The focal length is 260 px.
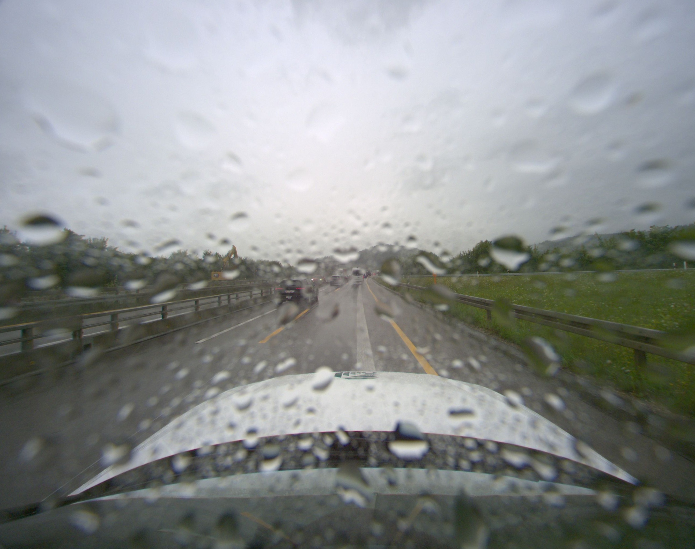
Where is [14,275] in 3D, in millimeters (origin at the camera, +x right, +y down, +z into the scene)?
(-36627, 274, 28202)

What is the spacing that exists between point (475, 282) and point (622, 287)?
926 centimetres

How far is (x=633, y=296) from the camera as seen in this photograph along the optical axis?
1054 cm

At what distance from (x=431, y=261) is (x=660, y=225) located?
1779 inches

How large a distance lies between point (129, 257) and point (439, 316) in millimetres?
55222

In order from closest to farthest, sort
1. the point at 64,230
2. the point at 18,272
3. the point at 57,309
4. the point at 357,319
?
the point at 357,319 → the point at 57,309 → the point at 18,272 → the point at 64,230

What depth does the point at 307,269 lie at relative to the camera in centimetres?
1331

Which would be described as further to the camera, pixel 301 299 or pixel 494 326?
pixel 301 299

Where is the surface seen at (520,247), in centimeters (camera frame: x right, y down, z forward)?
(2932, -430, 4524)

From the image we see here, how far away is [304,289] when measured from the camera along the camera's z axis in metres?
13.1

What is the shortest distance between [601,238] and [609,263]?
3.73 metres

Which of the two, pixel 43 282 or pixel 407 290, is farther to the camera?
pixel 43 282

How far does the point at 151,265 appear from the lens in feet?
161

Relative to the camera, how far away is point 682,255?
28.7m

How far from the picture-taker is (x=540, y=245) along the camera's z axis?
41.5 m

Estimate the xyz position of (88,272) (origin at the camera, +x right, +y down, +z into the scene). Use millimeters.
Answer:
(-36385, -99, 35874)

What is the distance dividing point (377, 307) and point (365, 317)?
2.97m

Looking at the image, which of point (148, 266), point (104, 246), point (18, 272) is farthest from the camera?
point (148, 266)

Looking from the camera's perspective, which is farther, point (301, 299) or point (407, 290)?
point (407, 290)

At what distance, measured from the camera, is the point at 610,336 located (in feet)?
12.6

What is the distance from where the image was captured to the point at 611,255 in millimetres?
33017

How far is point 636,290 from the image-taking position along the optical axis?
11.6 m

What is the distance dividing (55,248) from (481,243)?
67882 millimetres
